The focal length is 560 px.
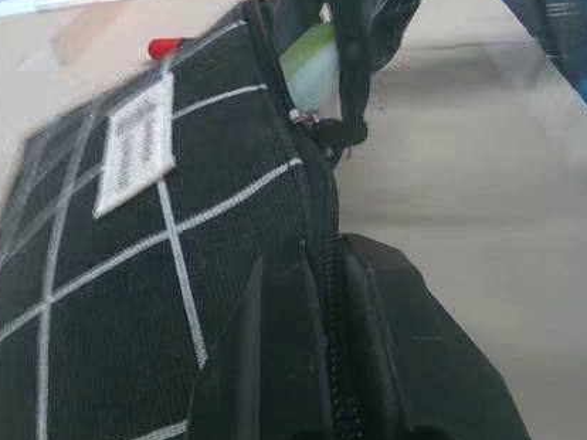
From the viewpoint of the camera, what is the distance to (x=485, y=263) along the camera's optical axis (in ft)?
0.660

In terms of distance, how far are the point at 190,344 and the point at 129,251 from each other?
0.034 metres

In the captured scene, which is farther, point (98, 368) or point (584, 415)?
point (584, 415)

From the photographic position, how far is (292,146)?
123 mm

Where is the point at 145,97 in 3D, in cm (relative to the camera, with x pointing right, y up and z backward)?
(-4.8, 3.9, -17.9)

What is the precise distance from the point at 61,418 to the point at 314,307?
2.79 inches

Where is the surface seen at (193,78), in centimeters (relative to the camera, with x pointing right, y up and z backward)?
(-3.0, 4.2, -16.5)

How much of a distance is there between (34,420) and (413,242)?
0.146 meters

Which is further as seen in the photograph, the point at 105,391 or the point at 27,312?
the point at 27,312

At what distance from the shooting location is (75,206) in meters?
0.161

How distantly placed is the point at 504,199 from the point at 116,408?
0.584ft

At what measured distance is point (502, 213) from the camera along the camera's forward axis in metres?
0.223

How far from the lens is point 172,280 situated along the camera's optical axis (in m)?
0.120

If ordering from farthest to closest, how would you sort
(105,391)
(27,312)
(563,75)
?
(563,75) → (27,312) → (105,391)

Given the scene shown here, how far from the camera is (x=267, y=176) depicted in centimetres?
12.2

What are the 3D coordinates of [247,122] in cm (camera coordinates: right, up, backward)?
(-1.1, 2.4, -13.8)

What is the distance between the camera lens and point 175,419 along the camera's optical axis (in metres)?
0.101

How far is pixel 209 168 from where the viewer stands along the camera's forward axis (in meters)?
0.135

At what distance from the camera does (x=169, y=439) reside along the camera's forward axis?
0.326 feet

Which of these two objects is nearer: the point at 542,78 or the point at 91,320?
the point at 91,320

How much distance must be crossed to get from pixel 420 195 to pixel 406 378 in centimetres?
18.8

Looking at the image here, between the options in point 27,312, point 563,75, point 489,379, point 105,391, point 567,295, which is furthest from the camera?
point 563,75

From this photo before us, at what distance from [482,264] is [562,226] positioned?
0.126 ft
